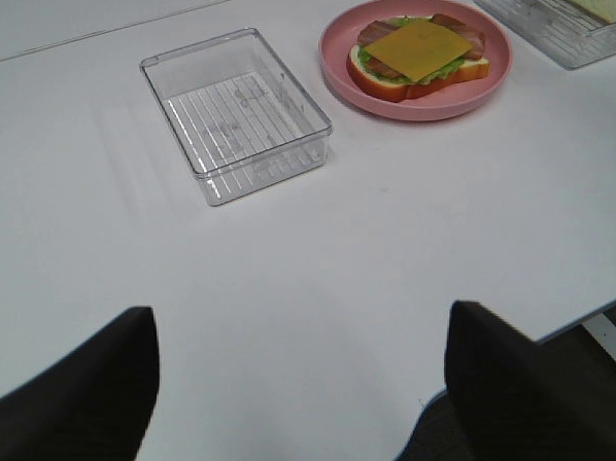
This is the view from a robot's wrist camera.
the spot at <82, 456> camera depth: 83 mm
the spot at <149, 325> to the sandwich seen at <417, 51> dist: 506 mm
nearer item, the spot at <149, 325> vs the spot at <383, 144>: The spot at <149, 325>
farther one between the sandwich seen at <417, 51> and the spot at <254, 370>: The sandwich seen at <417, 51>
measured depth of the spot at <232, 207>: 464 mm
